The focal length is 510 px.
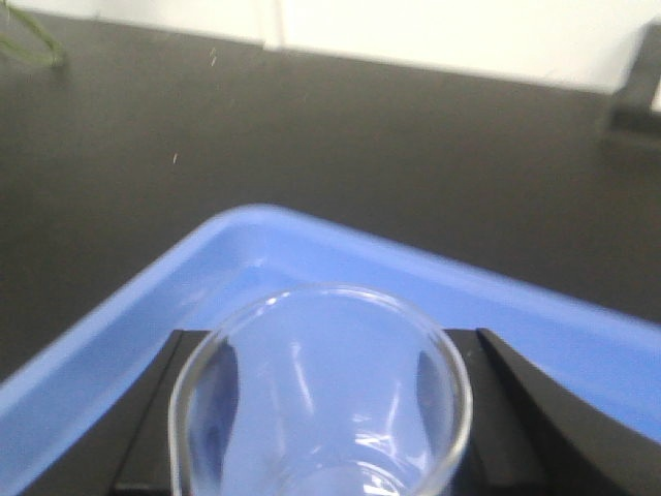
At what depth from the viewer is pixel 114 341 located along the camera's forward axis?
0.869ft

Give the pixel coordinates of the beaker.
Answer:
(321, 397)

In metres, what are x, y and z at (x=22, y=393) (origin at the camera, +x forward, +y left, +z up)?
(0.232, 0.138, -0.072)

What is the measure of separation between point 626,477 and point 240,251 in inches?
10.89

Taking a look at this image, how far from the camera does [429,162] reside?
16.76 inches

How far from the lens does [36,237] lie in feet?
1.252

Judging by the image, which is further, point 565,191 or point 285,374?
point 565,191

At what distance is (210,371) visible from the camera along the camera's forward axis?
3.83 inches

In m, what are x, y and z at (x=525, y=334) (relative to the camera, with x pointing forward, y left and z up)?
(0.252, -0.095, -0.050)

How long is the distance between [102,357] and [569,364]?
0.229 metres

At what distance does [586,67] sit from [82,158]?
0.493 metres

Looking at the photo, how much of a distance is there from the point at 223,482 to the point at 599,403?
8.05 inches

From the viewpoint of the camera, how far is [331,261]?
299mm

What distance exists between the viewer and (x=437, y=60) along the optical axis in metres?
0.594

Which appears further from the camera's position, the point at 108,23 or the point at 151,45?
the point at 108,23

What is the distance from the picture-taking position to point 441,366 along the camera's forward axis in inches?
3.89

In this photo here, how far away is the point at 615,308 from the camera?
0.284m

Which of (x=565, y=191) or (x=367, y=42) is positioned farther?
(x=367, y=42)
